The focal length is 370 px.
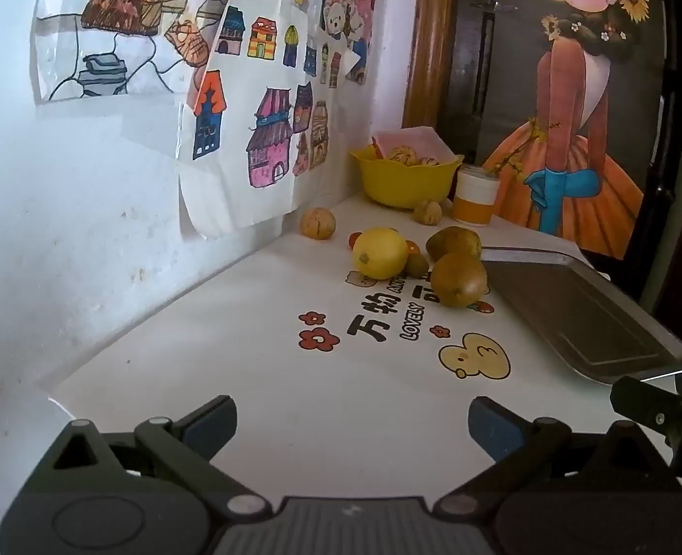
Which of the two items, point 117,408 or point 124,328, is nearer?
point 117,408

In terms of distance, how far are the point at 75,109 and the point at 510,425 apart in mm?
270

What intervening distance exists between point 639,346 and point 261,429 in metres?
0.378

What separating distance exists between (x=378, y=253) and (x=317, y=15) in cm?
34.6

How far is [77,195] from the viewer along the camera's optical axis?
18.3 centimetres

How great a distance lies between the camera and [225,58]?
27.2 centimetres

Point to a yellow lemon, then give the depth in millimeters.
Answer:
(380, 252), 354 millimeters

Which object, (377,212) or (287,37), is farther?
(377,212)

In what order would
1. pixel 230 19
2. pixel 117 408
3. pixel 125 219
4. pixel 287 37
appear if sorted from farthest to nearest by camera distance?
pixel 287 37
pixel 230 19
pixel 125 219
pixel 117 408

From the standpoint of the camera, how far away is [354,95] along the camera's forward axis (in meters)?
0.626

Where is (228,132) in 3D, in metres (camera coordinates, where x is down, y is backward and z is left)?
(-0.139, -0.312, 0.106)

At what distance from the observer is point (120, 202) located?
0.727 feet

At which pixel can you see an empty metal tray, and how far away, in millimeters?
(579, 314), 350 millimeters

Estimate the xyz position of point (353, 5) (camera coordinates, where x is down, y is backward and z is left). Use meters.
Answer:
(-0.468, -0.494, -0.017)

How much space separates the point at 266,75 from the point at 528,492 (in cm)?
38.6

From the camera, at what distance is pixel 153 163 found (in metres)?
0.242

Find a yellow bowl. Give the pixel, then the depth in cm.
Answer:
(405, 179), 60.3 cm

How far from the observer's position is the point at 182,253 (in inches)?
11.82

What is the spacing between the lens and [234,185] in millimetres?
342

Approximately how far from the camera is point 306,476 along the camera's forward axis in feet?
0.529
